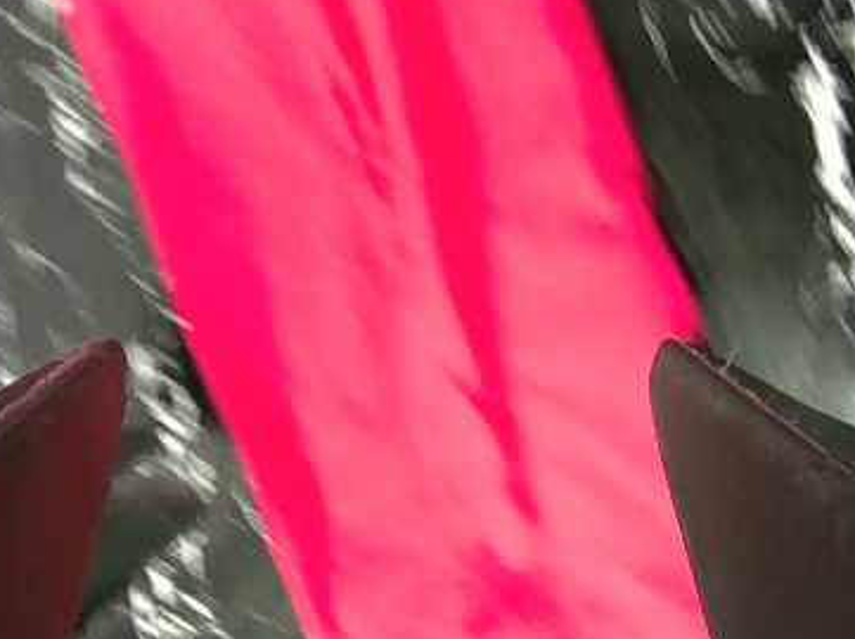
Need the left-right offset of the red fabric at <330, 31> wrt the fingertips.
a) left 2.1 cm b) right 2.1 cm
a)
Question for the scene: gripper goes 11 cm ahead in its facing direction — is the red fabric at <330, 31> still beyond it?
a) Yes b) No
a)
